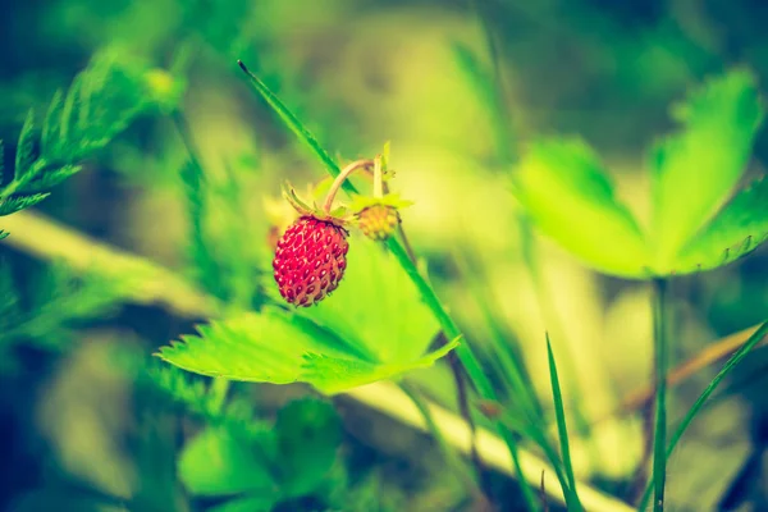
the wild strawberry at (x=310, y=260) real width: 0.010 metres
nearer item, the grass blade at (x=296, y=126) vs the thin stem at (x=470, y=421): the grass blade
